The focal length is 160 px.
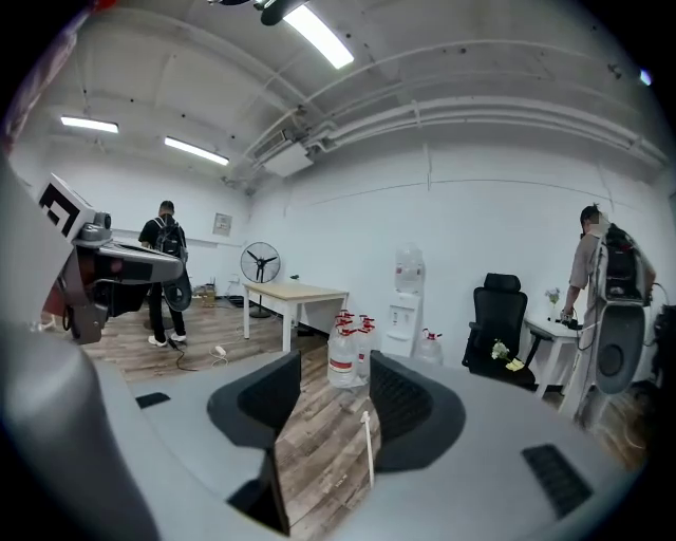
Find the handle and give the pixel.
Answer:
[369, 443]

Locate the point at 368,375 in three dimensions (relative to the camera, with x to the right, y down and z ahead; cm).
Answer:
(30.3, 100.4, 140.3)

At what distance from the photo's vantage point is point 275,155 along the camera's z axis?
221.4 cm

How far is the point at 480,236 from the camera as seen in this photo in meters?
1.253

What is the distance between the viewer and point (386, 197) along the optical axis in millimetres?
1856

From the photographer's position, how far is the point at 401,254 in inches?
58.97

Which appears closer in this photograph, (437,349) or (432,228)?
(437,349)

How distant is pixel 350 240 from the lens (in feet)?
6.917

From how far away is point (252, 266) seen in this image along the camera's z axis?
2.759 m

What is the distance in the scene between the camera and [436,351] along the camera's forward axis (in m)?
1.238

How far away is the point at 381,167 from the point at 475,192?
4.012 ft

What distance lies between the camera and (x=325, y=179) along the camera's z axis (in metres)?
2.464

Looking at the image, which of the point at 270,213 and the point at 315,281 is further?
the point at 270,213

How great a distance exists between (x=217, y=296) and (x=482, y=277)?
5.030 metres

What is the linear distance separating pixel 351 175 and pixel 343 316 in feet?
6.595

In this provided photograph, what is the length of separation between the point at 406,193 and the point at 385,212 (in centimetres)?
34.5

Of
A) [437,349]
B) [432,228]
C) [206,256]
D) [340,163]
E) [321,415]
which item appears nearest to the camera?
[321,415]

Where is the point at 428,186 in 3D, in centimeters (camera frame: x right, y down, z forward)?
(104.8, -100.4, 156.1)
